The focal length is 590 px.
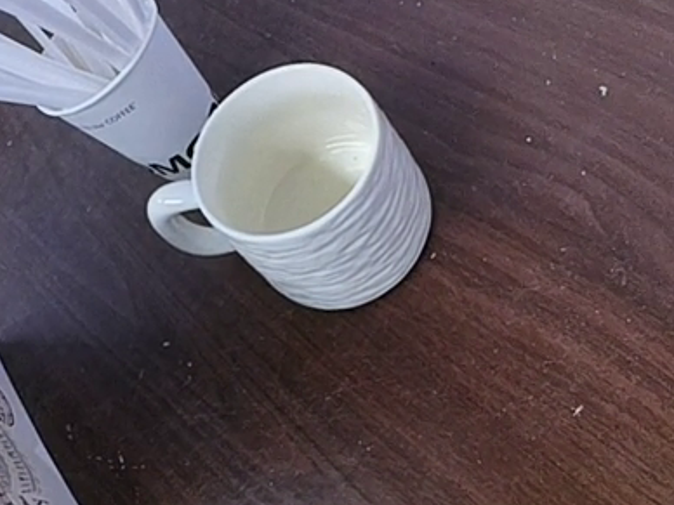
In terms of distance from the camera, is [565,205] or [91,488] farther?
[91,488]

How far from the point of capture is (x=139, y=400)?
32.8cm

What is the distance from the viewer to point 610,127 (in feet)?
0.959

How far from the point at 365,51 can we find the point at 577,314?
210 mm

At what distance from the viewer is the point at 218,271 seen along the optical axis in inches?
13.50

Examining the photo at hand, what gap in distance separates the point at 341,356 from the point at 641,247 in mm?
162

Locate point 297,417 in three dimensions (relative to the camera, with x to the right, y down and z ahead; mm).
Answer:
(-19, 84, 294)

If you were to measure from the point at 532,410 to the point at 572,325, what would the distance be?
44 mm

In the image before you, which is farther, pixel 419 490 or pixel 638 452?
pixel 419 490

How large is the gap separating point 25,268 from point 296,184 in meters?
0.235

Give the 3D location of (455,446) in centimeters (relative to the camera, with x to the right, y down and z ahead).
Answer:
(5.7, 9.1, 26.4)

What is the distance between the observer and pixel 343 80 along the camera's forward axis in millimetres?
254

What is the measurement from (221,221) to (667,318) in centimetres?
21.4

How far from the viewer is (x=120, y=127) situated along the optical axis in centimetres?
30.0

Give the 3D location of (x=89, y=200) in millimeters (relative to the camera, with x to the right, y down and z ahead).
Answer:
(-180, -38, 403)

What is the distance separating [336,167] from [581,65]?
6.14 inches

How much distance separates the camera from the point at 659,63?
295 mm

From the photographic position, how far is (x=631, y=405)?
0.243 metres

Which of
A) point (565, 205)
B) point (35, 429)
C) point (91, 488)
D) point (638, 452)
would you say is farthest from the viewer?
point (35, 429)

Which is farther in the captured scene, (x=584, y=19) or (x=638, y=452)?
(x=584, y=19)

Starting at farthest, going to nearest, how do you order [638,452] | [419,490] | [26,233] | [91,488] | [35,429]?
1. [26,233]
2. [35,429]
3. [91,488]
4. [419,490]
5. [638,452]

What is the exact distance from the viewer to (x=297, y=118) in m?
0.289

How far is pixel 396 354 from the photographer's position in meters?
0.289
